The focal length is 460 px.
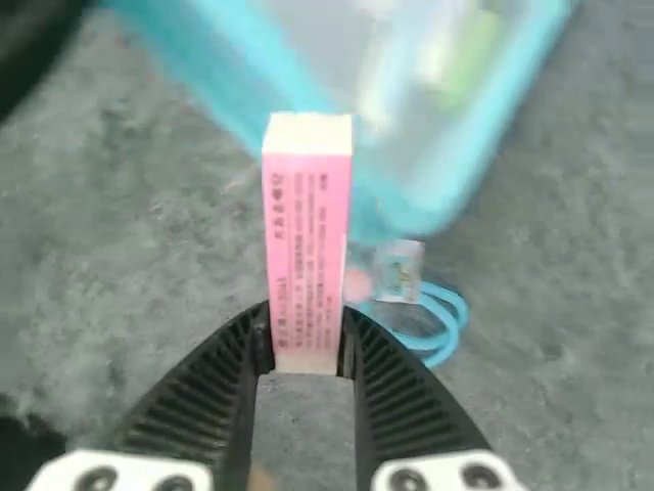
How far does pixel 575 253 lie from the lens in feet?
0.793

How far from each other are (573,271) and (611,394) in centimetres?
7.6

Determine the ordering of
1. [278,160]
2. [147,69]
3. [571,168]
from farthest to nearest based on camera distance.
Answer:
1. [571,168]
2. [147,69]
3. [278,160]

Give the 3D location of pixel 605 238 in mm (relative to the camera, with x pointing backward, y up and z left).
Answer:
(-241, 4, -140)

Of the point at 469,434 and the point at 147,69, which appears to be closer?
the point at 469,434

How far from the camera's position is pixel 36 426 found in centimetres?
23.7

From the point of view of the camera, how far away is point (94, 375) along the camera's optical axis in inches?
9.33

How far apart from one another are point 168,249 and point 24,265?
0.069 m

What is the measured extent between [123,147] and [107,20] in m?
0.056

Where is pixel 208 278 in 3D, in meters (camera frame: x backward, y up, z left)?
(-0.232, -0.016, 0.064)

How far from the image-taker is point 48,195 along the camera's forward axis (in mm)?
219

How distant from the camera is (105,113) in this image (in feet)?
0.703

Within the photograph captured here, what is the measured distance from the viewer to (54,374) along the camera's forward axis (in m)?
0.236

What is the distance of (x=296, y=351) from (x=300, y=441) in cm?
15.9

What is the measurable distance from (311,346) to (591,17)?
0.214 m

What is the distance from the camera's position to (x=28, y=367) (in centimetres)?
23.4

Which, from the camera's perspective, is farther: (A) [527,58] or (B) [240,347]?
(A) [527,58]

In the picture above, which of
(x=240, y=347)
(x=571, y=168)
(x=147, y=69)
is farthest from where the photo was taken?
(x=571, y=168)

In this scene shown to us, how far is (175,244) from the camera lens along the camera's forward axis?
227mm

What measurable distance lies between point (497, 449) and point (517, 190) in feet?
0.471

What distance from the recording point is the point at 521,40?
218 mm

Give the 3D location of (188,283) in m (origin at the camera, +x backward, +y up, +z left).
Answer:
(-0.232, -0.019, 0.075)

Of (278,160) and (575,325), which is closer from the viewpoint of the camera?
(278,160)
